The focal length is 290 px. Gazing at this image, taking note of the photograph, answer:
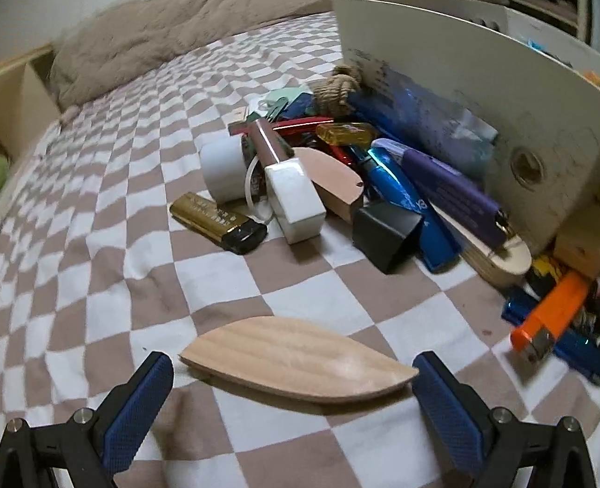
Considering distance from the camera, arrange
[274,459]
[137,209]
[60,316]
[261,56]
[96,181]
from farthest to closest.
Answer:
1. [261,56]
2. [96,181]
3. [137,209]
4. [60,316]
5. [274,459]

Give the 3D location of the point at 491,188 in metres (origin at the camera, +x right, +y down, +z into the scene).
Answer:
(0.125, -0.040, 0.156)

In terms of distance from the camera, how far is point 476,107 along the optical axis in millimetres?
136

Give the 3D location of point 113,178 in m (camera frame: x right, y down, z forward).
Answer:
(-0.205, -0.079, 0.265)

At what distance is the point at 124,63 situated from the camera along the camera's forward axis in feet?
1.925

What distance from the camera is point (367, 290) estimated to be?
138 millimetres

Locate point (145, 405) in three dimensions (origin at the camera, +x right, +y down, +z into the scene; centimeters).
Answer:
(-5.4, 5.5, 7.7)

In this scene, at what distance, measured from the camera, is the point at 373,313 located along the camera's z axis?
0.128 m

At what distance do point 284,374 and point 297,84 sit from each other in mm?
352

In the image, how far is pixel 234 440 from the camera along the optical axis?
9.5 cm

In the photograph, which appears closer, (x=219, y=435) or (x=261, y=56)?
(x=219, y=435)

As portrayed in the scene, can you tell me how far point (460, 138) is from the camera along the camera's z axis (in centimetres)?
14.5

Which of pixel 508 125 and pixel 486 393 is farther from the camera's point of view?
pixel 508 125

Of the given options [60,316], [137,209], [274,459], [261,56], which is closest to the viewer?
[274,459]

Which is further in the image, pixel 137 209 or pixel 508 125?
pixel 137 209

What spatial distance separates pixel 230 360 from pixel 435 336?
0.090 m

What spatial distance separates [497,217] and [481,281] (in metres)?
0.035

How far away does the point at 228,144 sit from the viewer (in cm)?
17.3

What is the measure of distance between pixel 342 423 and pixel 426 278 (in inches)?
3.24

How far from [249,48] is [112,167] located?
421 millimetres

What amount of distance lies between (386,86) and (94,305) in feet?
0.930

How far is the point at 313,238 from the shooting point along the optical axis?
6.61 inches

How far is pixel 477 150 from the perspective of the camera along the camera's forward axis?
0.138 meters
